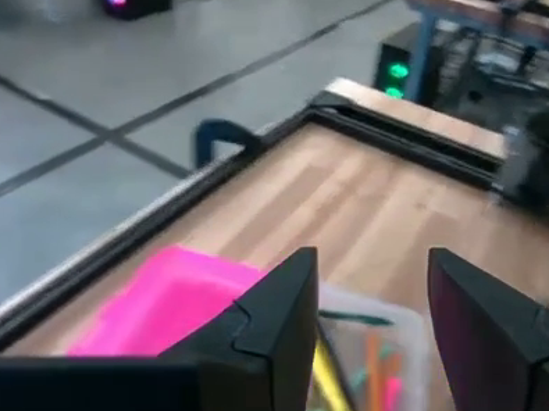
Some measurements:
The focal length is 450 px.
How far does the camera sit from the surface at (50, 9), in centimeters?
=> 328.6 cm
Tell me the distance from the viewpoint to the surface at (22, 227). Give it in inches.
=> 67.1 in
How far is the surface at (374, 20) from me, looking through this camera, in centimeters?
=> 358.7 cm
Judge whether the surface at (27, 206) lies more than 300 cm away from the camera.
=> nope
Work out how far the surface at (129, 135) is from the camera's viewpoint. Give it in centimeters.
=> 216.4 cm
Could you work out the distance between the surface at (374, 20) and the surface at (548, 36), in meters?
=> 2.515 m
